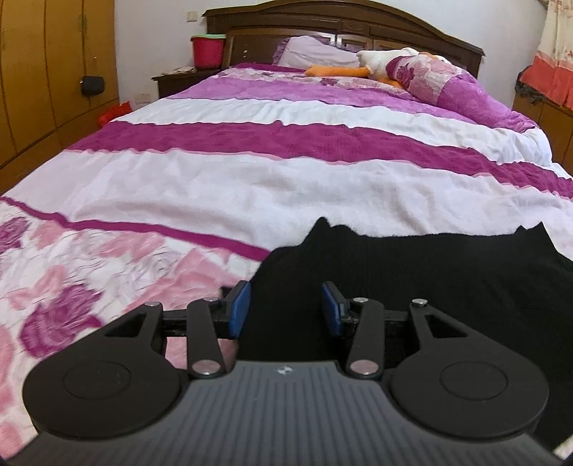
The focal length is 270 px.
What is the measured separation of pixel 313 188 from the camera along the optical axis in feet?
0.964

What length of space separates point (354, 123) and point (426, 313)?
1.732ft

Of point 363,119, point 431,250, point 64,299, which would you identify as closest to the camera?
point 64,299

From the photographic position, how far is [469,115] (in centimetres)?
73.5

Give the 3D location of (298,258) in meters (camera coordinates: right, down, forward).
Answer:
(0.010, 0.025, 0.206)

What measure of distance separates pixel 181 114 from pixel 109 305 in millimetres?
610

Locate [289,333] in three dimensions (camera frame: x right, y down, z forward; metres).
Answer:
(0.002, 0.063, 0.146)

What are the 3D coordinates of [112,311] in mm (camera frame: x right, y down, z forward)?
(-129, 64, 161)

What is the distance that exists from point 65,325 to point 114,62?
8.342 feet

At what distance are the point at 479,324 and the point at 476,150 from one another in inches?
20.04

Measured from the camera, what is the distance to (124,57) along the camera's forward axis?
1707mm

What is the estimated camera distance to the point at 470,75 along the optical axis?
77.0 centimetres

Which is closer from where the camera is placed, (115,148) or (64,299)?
(64,299)

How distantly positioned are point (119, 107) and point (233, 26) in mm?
1197

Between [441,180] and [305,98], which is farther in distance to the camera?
[305,98]

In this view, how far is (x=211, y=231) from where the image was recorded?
0.243 m

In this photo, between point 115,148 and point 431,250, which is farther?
point 115,148

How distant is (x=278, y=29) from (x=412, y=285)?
1913 mm

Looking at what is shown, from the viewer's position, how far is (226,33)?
153.4 centimetres

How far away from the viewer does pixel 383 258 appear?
21.5cm

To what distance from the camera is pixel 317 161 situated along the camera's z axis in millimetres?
357

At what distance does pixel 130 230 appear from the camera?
236 mm

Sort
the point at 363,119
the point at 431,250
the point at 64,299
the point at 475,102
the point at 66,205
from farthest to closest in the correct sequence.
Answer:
the point at 475,102, the point at 363,119, the point at 66,205, the point at 431,250, the point at 64,299
